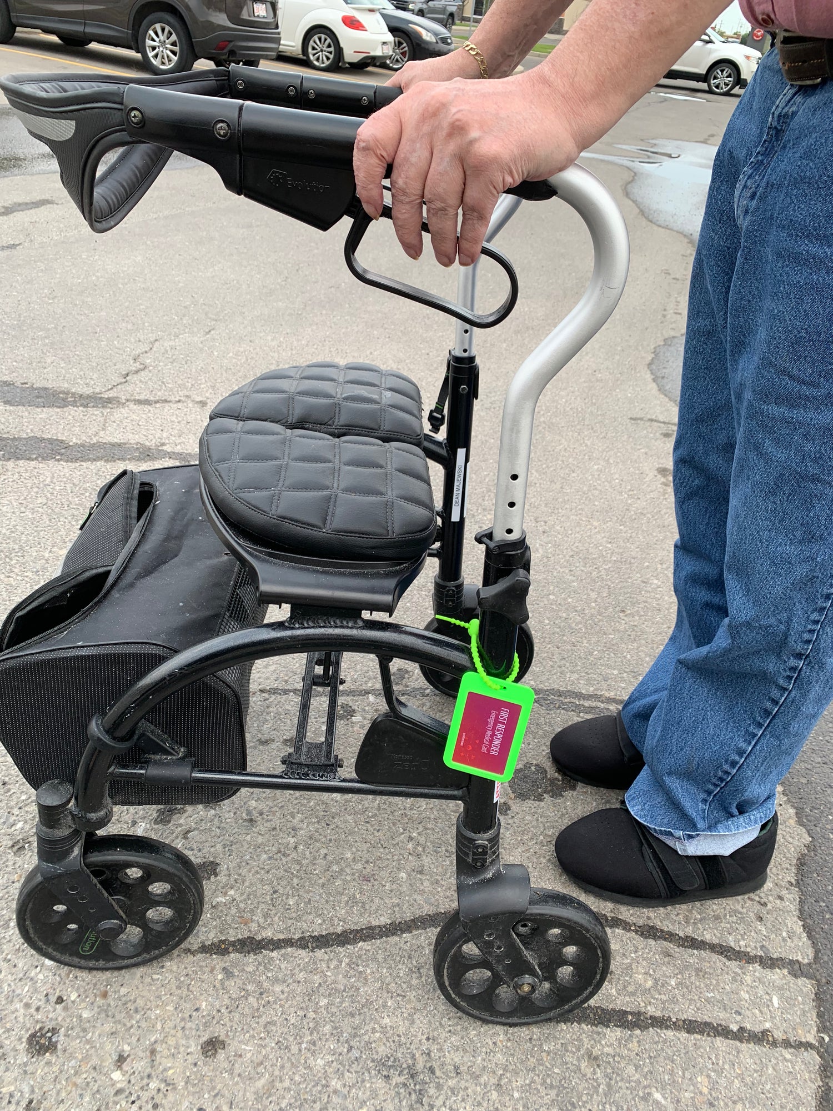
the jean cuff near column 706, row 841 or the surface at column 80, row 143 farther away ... the jean cuff near column 706, row 841
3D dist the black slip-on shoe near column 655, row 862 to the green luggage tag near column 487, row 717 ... 0.4 meters
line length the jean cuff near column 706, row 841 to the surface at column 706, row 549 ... 0.3 meters
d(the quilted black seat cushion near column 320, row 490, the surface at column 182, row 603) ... 0.2 meters
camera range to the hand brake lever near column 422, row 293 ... 1.2 meters
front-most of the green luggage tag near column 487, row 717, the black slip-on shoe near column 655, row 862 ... the green luggage tag
